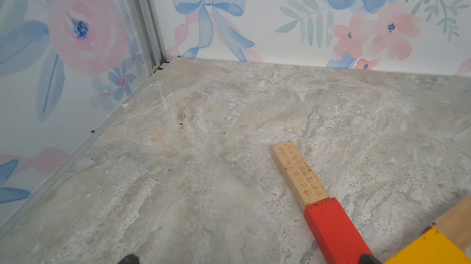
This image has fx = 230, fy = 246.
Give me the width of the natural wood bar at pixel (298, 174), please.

2.7 cm

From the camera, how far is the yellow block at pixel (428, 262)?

15.9 cm

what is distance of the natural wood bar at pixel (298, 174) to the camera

21.7 cm

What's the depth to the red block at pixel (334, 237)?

17.3 cm

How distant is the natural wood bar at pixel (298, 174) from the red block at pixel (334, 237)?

6.1 cm

